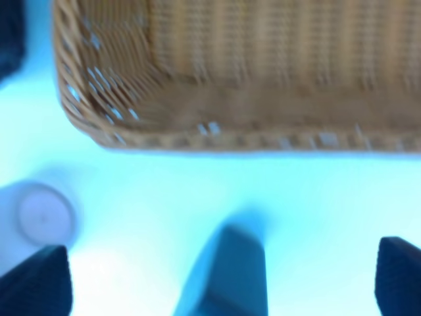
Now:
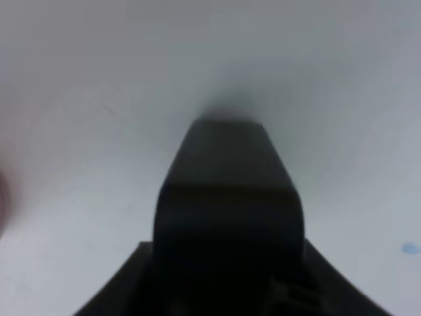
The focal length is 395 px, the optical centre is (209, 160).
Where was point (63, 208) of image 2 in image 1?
[110, 241]
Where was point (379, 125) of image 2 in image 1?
[340, 254]
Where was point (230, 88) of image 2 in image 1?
[248, 199]
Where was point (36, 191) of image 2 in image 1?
[96, 225]
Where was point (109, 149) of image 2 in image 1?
[155, 212]
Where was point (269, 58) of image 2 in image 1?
[280, 189]
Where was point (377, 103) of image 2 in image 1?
[343, 239]
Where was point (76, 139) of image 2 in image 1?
[135, 200]
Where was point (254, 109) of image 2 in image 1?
[260, 217]
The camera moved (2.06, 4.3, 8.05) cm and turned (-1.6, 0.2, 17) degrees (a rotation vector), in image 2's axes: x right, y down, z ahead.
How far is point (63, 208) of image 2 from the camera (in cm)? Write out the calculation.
Same point in image 1: (110, 241)
Lens distortion: small
Corrected for the turn = (110, 241) rotated by (1.6, -0.2, -17) degrees = (135, 255)
Shift in x = 135 - 63 = 72 px
Pixels from centre = 135 - 209 = -74 px
Depth = (focal length * move right - pixels from centre * move ahead) / shift = (395 * 2.06 - (-74) * 8.05) / 72 = (813.7 - (-595.7)) / 72 = 1409.4 / 72 = 19.6 cm
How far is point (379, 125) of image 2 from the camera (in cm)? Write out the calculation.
Same point in image 1: (340, 254)
Lens distortion: small
Corrected for the turn = (340, 254) rotated by (1.6, -0.2, -17) degrees = (358, 201)
Shift in y = 201 - 125 = 76 px
Pixels from centre = 201 - 160 = 41 px
Depth = (focal length * move down - pixels from centre * move ahead) / shift = (395 * 4.3 - 41 * 8.05) / 76 = (1698.5 - 330.05) / 76 = 1368.45 / 76 = 18.0 cm
